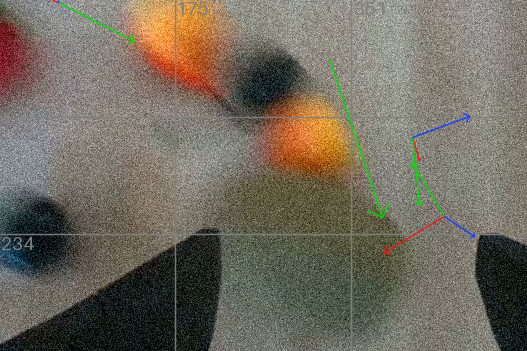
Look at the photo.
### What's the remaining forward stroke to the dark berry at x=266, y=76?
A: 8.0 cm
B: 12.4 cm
A

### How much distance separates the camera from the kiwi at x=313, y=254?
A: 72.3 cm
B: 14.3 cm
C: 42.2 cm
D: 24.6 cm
B

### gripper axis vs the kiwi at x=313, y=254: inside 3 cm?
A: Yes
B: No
A

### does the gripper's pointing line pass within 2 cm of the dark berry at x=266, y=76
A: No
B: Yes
A

